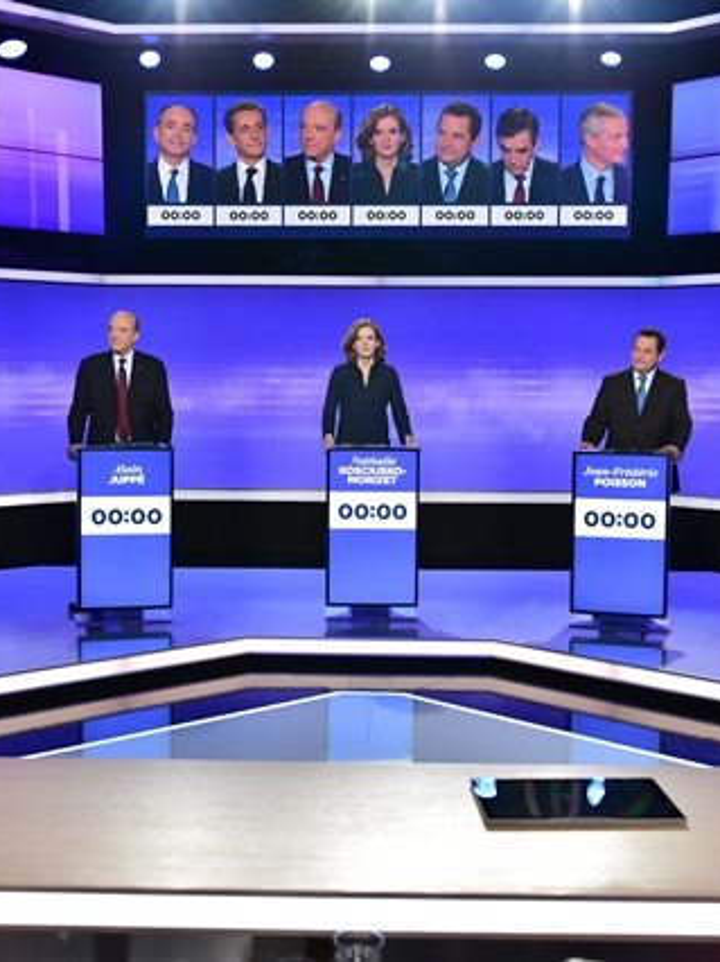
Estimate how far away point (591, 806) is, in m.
1.537
